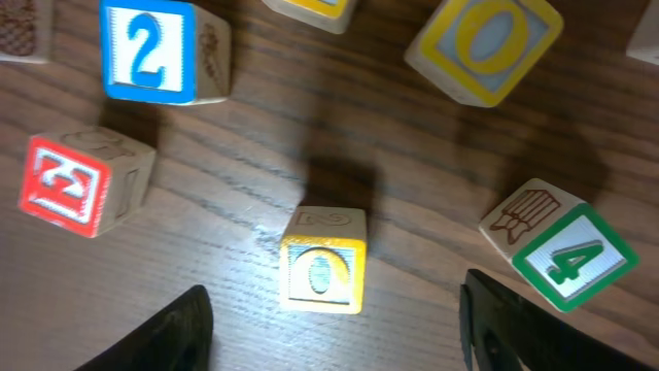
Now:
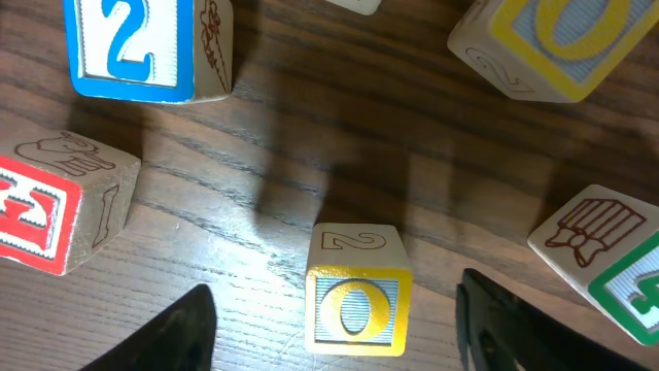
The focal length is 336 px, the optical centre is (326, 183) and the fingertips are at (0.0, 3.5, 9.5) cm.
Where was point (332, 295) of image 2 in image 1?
[301, 260]
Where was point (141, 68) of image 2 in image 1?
[155, 78]
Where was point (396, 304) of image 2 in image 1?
[353, 269]
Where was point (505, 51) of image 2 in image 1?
[432, 66]
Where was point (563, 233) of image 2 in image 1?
[504, 218]
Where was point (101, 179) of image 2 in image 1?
[124, 163]
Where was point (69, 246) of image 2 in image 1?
[99, 214]
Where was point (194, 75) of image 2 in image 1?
[195, 83]
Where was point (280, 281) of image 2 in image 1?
[268, 255]
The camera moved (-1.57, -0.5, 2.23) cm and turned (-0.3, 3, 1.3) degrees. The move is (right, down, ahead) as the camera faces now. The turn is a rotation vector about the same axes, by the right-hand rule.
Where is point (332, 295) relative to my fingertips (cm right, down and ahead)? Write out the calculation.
In image 1: (301, 260)
Lens distortion: small
Without the rotation = (301, 260) rotated by (0.3, -3, -1.3) degrees = (285, 259)
Parallax in x = 285 - 332 = -47 px
Pixels from centre = 285 - 326 = -41 px
Depth = (focal length · move right - pixels from centre · move ahead) / parallax = (336 · (-1.57) - (-41) · 2.23) / (-47) = (-527.52 - (-91.43)) / (-47) = -436.09 / (-47) = 9.3 cm
Right of the camera = (x - centre x) · depth / focal length = (332 - 326) · 9.3 / 336 = 0.2 cm
Down from the camera = (y - centre y) · depth / focal length = (295 - 183) · 9.3 / 336 = 3.1 cm
Offset = (right, down, depth) - fingertips = (0.2, 3.1, 9.3) - (0.0, 3.5, 9.5) = (0.2, -0.4, -0.2) cm
Would the fingertips close on that exact spot? yes
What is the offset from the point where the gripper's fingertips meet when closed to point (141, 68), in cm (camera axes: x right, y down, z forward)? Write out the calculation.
In image 1: (155, 78)
Lens distortion: small
Without the rotation = (155, 78) rotated by (0.3, -3, -1.3) degrees = (129, 77)
Parallax in x = 129 - 141 = -12 px
Pixels from centre = 129 - 326 = -197 px
Depth = (focal length · move right - pixels from centre · move ahead) / parallax = (336 · (-1.57) - (-197) · 2.23) / (-12) = (-527.52 - (-439.31)) / (-12) = -88.21 / (-12) = 7.4 cm
Right of the camera = (x - centre x) · depth / focal length = (141 - 326) · 7.4 / 336 = -4.1 cm
Down from the camera = (y - centre y) · depth / focal length = (68 - 183) · 7.4 / 336 = -2.5 cm
Offset = (right, down, depth) - fingertips = (-4.1, -2.5, 7.4) - (0.0, 3.5, 9.5) = (-4.1, -6.0, -2.1) cm
Would the fingertips close on that exact spot? no
